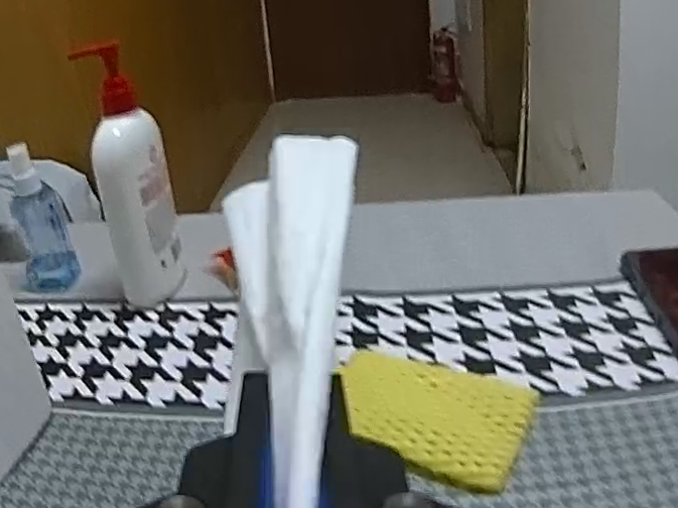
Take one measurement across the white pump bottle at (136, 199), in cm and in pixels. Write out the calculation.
True size ≈ 19.7 cm
Edge pixels: (105, 42), (157, 303)
Size in the image = sqrt((157 - 105)^2 + (303 - 42)^2) = 266 px
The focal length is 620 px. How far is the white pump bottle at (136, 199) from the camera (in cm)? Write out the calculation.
Depth = focal length * true size / size in the image = 620 * 19.7 / 266 = 45.9 cm
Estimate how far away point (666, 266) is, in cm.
40.3
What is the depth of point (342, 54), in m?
3.800
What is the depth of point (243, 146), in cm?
316.6
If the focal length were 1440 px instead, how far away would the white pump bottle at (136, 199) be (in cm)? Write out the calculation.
Depth = focal length * true size / size in the image = 1440 * 19.7 / 266 = 106.6 cm
